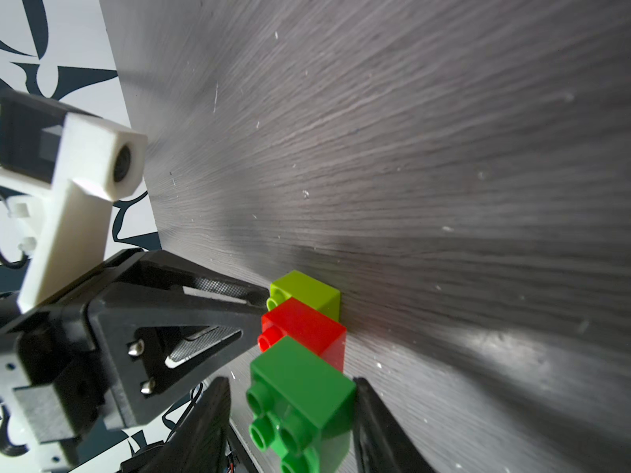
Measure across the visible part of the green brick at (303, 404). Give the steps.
Physical span ~ 3.5 cm
Edge pixels: (249, 404), (354, 404)
Apparent span = 354 - 249 = 105 px
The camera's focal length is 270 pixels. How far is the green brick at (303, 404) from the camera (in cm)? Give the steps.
Distance = focal length * physical span / apparent span = 270 * 3.5 / 105 = 9.0 cm
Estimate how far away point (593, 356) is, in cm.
6.3
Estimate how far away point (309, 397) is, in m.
0.08
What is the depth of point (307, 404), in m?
0.08
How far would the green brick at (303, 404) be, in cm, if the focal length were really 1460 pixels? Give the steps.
Distance = focal length * physical span / apparent span = 1460 * 3.5 / 105 = 48.7 cm
